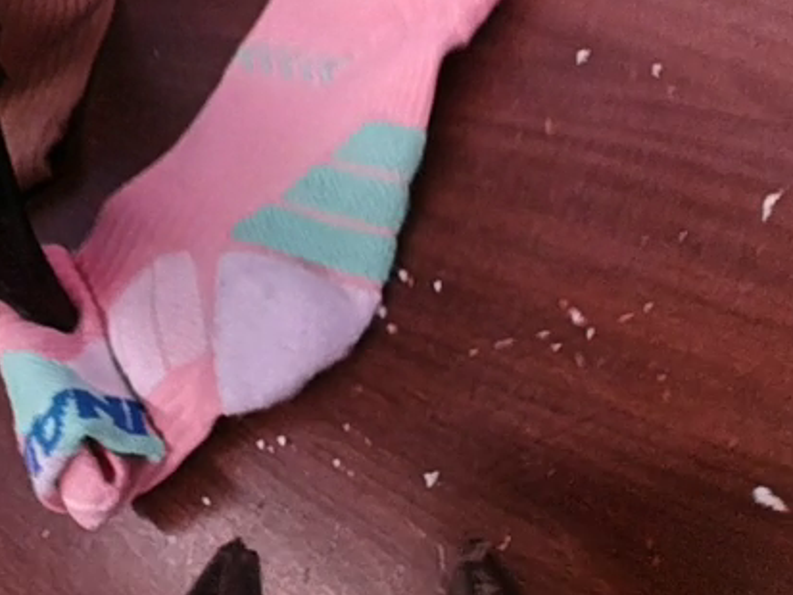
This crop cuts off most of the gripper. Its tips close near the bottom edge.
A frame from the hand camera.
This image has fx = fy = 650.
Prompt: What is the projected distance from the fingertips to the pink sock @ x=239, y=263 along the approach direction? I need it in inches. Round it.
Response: 3 in

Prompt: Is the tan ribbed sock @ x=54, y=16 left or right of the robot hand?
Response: Left

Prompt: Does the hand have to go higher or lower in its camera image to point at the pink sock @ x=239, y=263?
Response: Up

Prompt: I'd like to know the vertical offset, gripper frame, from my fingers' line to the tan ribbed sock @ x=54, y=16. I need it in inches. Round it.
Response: 3 in up

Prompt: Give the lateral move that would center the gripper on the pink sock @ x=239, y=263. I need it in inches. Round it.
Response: 1 in left

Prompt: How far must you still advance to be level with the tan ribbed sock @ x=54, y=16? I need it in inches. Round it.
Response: 8 in

